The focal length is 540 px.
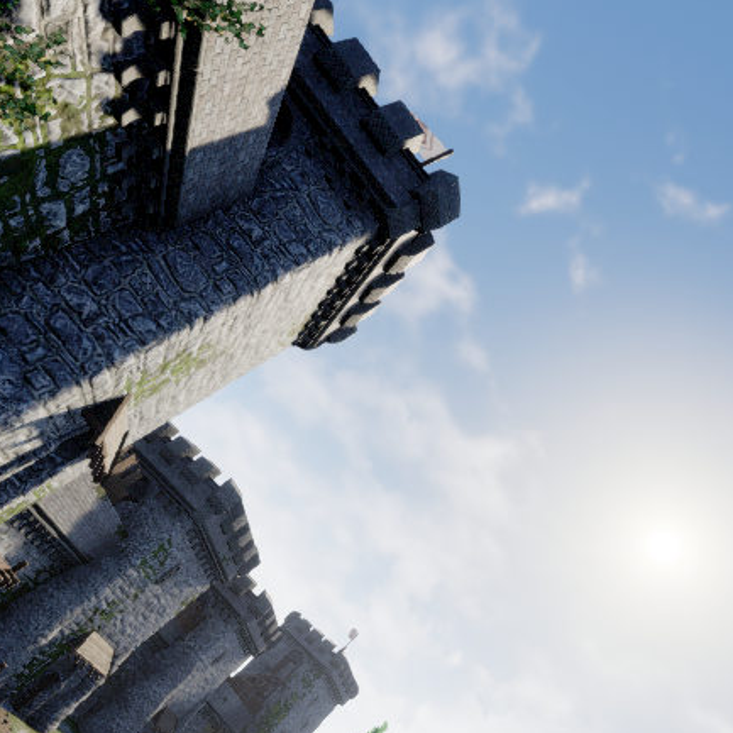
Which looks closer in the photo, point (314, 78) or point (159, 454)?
point (314, 78)

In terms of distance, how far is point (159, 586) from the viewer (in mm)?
37179

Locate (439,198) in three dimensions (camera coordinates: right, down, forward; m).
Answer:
(2.53, -5.53, 18.62)

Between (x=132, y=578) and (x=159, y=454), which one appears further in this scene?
(x=159, y=454)

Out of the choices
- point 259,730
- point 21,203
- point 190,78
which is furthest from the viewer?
point 259,730

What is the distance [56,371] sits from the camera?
511 inches

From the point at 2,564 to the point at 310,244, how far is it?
12.8m

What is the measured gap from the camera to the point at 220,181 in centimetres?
1492

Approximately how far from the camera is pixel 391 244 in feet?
62.6

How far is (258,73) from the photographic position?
1217 cm

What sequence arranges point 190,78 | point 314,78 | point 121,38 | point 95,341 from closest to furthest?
1. point 121,38
2. point 190,78
3. point 95,341
4. point 314,78

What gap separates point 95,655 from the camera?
34.8 m

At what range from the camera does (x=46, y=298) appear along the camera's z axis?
13498 millimetres

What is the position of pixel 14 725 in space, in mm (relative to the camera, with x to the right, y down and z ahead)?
(-20309, 20933, 31505)

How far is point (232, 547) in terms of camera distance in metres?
40.0

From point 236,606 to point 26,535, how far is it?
92.2 ft

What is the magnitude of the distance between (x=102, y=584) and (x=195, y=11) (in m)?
32.5

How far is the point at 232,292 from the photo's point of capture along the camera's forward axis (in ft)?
50.6

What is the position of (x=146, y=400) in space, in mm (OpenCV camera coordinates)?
(-6948, 1177, 17989)

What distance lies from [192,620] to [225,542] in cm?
1444

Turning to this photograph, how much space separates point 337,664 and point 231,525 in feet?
147

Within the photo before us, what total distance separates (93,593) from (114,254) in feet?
86.3

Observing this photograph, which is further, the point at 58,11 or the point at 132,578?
the point at 132,578
